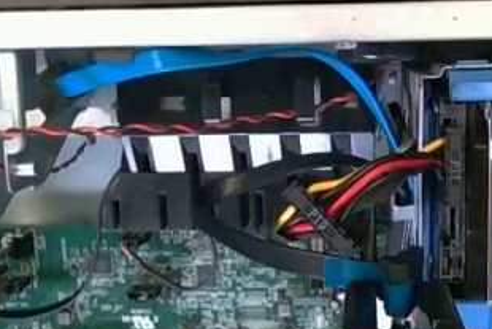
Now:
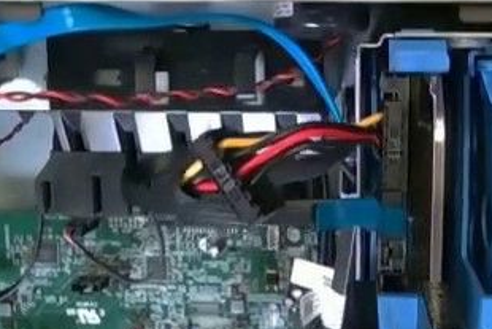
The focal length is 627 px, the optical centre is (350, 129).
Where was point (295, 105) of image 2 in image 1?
[350, 126]
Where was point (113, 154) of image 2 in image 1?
[178, 174]
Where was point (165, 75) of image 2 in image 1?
[228, 100]
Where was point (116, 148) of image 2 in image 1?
[181, 168]
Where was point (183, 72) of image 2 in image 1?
[245, 97]
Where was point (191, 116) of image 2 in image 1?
[252, 138]
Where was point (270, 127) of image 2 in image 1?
[326, 148]
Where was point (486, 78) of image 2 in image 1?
out of view
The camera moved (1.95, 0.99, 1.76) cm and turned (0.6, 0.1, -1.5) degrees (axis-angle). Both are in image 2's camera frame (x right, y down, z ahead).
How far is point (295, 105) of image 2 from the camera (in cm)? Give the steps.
Same point in image 1: (350, 126)
Lens distortion: small
Corrected for the turn = (350, 126) rotated by (-0.6, -0.1, 1.5) degrees = (349, 133)
Parallax in x = 349 - 295 = 54 px
Pixels from centre = 349 - 350 = -1 px
Depth = (focal length × move right - pixels from centre × move ahead) / parallax = (627 × 1.95 - (-1) × 1.76) / 54 = (1222.65 - (-1.76)) / 54 = 1224.41 / 54 = 22.7 cm
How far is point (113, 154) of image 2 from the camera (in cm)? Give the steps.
Same point in image 1: (178, 174)
Lens distortion: small
Corrected for the turn = (178, 174) rotated by (-0.6, -0.1, 1.5) degrees = (175, 176)
Parallax in x = 175 - 113 = 62 px
Pixels from centre = 175 - 350 = -175 px
Depth = (focal length × move right - pixels from centre × move ahead) / parallax = (627 × 1.95 - (-175) × 1.76) / 62 = (1222.65 - (-308)) / 62 = 1530.65 / 62 = 24.7 cm
